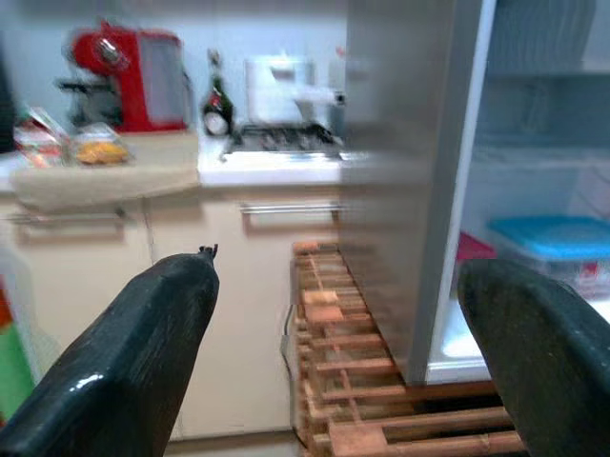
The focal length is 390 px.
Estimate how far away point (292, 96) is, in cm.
96.7
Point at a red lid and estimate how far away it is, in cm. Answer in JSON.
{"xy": [471, 248], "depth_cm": 51.2}
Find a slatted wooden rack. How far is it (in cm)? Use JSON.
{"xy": [358, 411], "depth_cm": 40.6}
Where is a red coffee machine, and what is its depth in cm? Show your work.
Position in the image: (140, 61)
Opposite edges: (127, 28), (133, 132)
Size in pixels = sqrt((133 - 127)**2 + (132 - 28)**2) = 104 px
Actual size ~ 24.1 cm
Depth = focal length * actual size / size in pixels = 390 * 24.1 / 104 = 90.4 cm
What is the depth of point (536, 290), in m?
0.074
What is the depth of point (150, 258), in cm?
78.5
